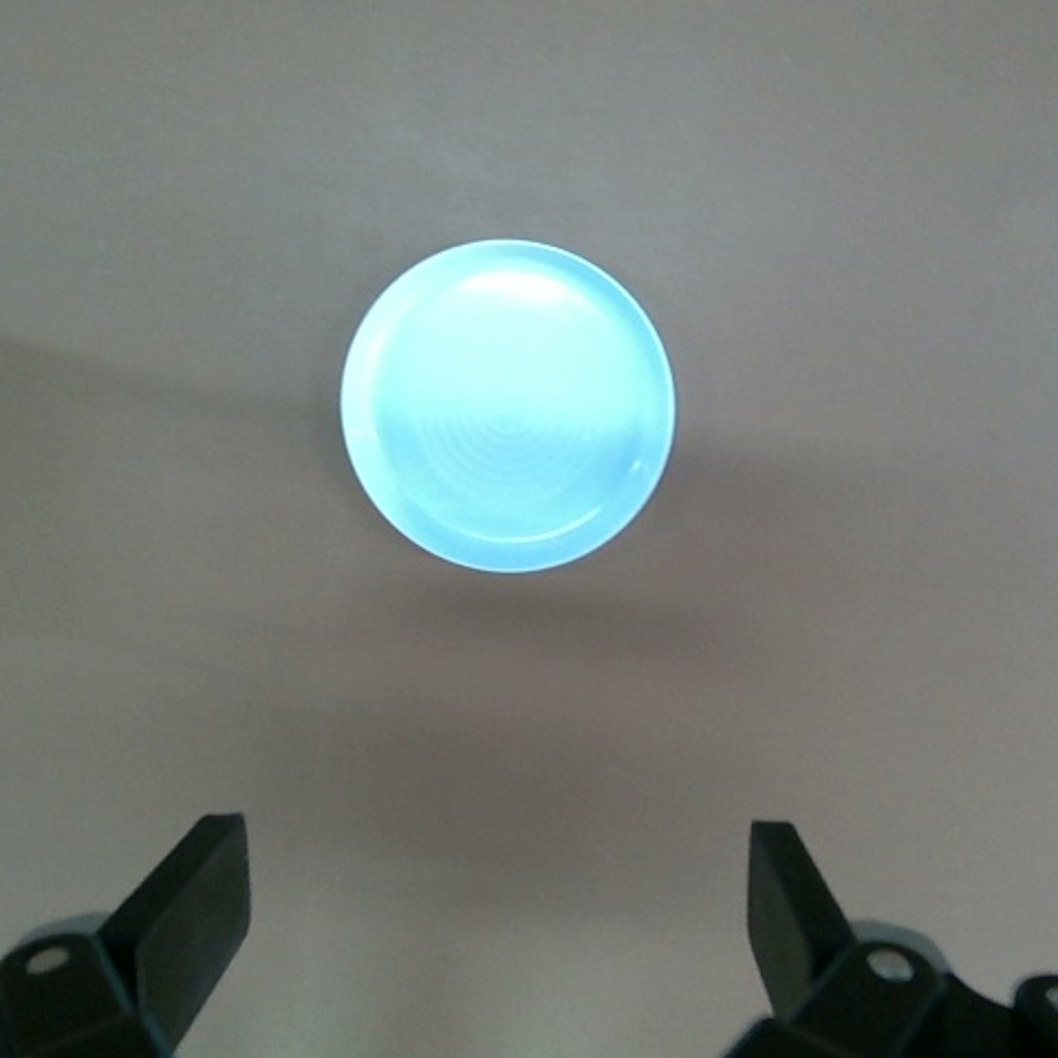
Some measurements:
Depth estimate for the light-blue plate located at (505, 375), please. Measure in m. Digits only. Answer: 0.486
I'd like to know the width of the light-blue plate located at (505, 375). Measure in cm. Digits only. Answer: 18.6
